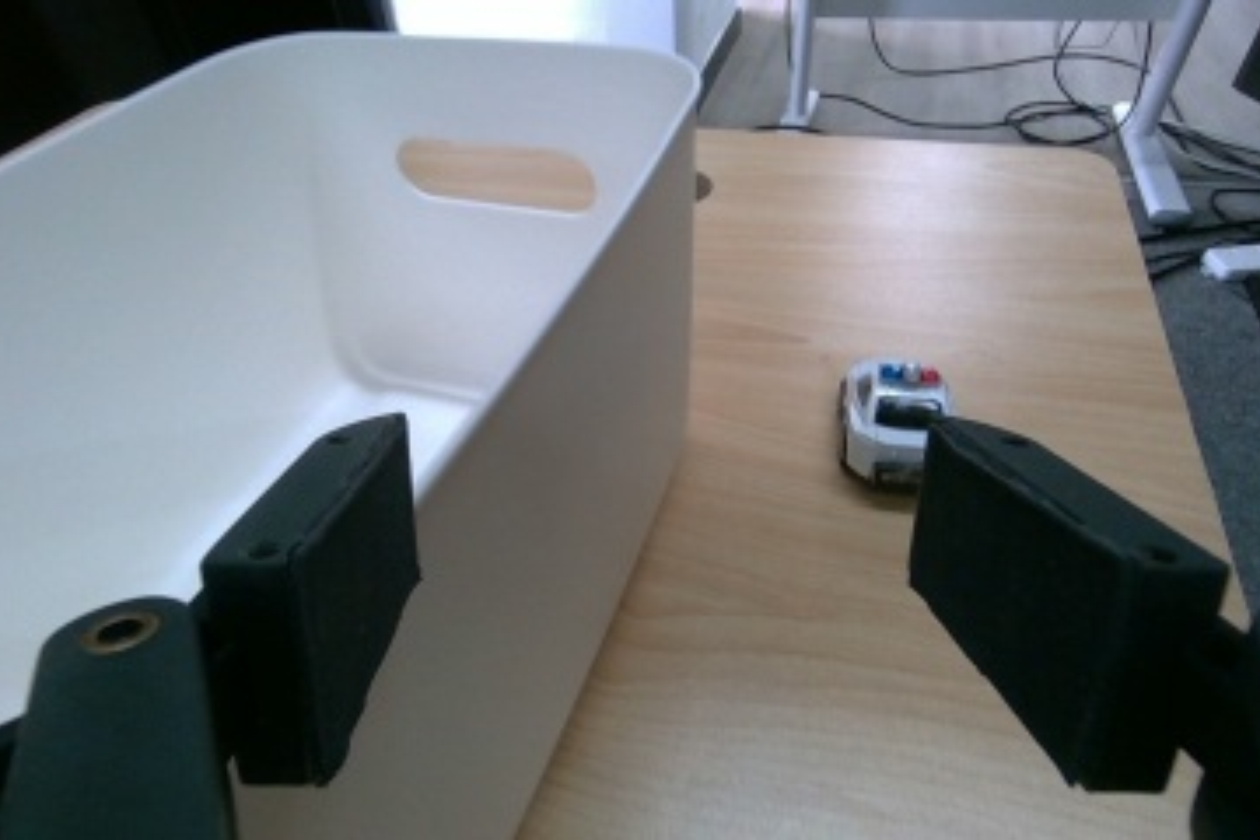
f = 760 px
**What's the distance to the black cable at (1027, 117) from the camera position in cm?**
180.3 centimetres

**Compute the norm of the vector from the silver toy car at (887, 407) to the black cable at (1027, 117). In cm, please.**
192.2 centimetres

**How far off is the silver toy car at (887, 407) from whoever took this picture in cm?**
27.6 centimetres

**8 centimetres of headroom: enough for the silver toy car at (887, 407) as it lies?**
Yes

